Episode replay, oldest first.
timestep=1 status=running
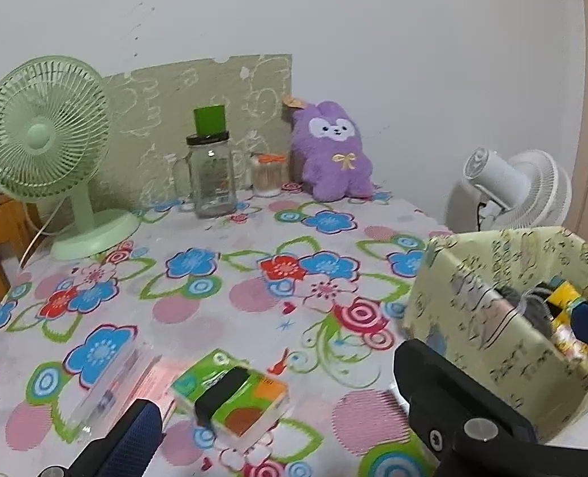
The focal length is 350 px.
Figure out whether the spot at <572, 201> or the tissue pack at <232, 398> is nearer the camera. tissue pack at <232, 398>
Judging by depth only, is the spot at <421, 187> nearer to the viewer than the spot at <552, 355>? no
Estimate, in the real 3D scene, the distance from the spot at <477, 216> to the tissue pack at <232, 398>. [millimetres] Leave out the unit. 758
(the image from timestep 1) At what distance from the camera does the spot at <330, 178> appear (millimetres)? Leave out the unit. 625
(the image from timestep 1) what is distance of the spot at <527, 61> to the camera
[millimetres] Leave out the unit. 796
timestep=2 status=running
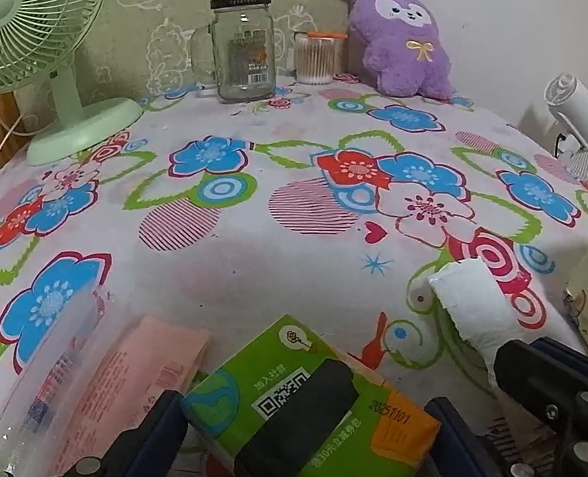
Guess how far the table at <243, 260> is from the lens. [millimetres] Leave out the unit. 187
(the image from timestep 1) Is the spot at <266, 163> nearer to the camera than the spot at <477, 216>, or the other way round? spot at <266, 163>
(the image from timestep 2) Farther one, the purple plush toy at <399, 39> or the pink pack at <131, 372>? purple plush toy
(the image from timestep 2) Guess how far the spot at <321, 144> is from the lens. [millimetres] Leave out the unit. 303
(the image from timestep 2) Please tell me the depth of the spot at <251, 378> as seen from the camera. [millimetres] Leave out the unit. 107
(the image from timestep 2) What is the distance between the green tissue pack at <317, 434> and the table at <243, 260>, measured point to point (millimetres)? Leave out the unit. 111
